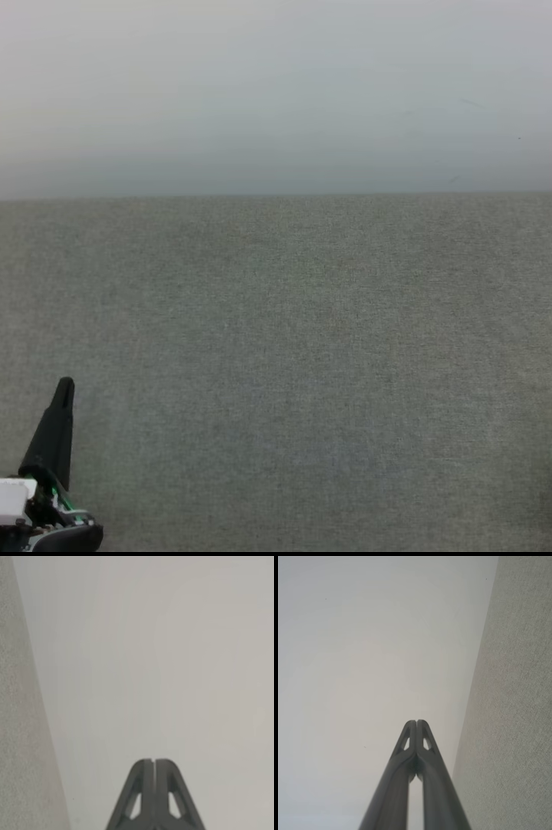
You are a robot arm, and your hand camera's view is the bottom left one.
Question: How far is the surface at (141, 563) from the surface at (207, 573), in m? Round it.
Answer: Around 0.10m.

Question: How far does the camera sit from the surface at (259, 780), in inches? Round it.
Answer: I'd estimate 27in.

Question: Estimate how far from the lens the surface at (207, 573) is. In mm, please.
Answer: Its depth is about 536mm.

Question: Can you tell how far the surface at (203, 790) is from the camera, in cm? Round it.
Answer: 72cm or so.

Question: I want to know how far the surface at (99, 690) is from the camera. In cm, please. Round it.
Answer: I'd estimate 64cm.

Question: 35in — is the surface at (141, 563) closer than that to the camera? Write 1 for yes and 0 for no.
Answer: 1

